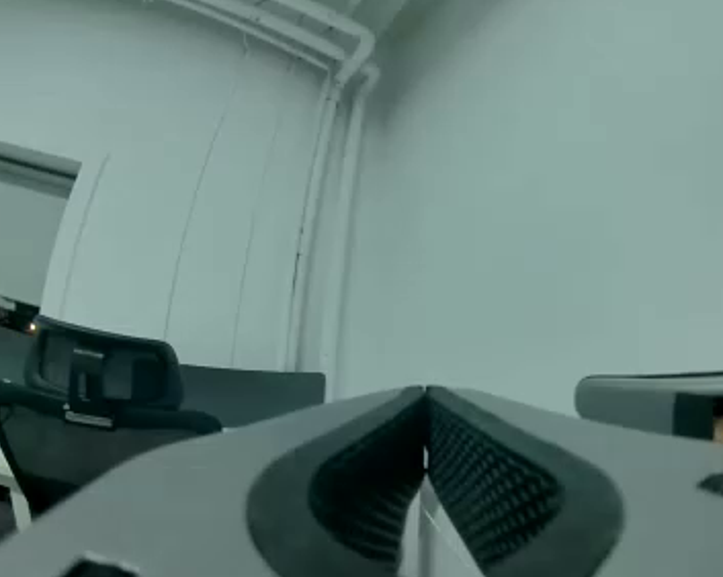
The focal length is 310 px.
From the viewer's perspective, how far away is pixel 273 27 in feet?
4.614

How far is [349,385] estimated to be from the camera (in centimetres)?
166.3

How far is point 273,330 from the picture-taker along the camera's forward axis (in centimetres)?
153.5

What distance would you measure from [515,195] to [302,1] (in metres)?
1.535

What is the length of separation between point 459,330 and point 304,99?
1.623 metres

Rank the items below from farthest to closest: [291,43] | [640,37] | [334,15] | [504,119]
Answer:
1. [291,43]
2. [334,15]
3. [504,119]
4. [640,37]

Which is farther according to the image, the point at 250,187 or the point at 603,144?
the point at 250,187

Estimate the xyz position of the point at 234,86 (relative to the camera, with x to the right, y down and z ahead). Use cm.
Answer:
(-77.2, -110.5, 153.2)

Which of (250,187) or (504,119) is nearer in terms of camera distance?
(504,119)

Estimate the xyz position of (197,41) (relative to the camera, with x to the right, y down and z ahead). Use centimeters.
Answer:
(-104.3, -138.0, 143.9)

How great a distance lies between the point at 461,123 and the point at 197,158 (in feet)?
4.279

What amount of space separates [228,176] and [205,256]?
418mm

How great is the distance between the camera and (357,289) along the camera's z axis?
1.753 metres

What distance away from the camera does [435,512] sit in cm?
110.3

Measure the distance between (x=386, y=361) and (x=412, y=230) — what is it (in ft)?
2.165

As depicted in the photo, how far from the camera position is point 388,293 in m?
1.594

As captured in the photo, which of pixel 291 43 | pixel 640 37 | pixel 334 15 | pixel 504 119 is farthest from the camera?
pixel 291 43

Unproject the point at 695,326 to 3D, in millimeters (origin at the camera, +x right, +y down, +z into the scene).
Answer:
(692, 115, 432)

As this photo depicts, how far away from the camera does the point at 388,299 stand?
1586 mm

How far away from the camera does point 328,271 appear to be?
5.333 ft

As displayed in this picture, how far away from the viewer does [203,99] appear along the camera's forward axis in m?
1.455

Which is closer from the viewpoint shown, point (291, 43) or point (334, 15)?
point (334, 15)

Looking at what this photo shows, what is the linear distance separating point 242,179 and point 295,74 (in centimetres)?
81.5
